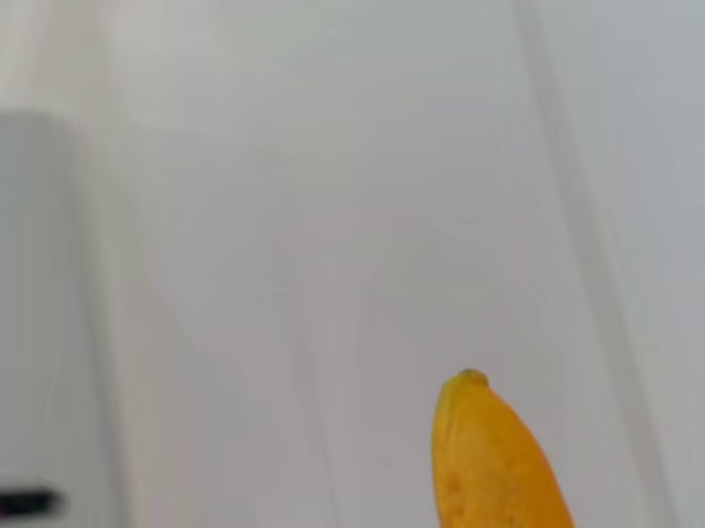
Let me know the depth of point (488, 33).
45.6 centimetres
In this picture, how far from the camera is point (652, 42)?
40.3 centimetres
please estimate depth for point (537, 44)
43.9 centimetres
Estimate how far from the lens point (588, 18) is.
42.2 centimetres
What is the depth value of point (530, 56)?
44.1 centimetres
